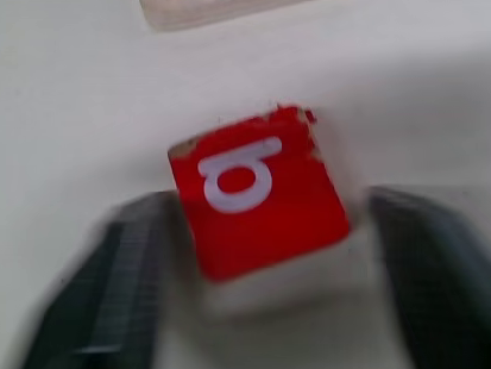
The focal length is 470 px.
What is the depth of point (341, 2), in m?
0.12
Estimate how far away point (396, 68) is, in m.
0.11
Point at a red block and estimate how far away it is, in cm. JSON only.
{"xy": [262, 205], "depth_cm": 10.1}
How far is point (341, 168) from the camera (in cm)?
10.6
